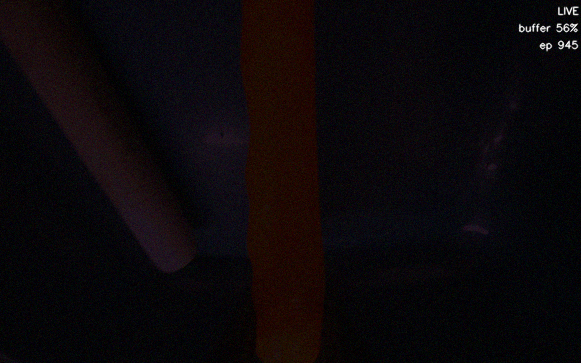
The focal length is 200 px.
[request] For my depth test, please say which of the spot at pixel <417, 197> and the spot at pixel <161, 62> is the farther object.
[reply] The spot at pixel <417, 197> is further away.
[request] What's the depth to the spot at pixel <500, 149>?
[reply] 3.4in, roughly.
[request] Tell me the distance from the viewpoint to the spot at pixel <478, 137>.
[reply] It's about 3.4in away.
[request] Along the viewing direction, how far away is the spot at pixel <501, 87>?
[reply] 3.0in, roughly.
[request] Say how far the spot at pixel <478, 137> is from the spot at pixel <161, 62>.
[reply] About 5.4in, straight-line.
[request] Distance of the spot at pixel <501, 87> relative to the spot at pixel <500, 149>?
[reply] It comes to 1.0in.
